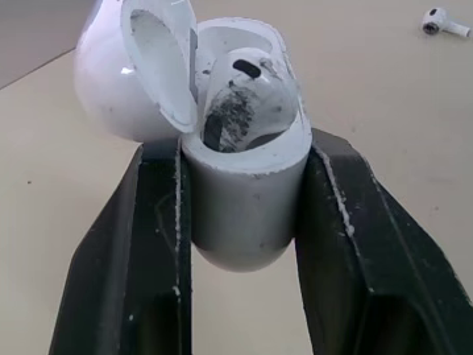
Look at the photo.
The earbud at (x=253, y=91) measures 14 mm across.
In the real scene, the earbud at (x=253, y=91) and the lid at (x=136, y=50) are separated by 18 mm, point to point.
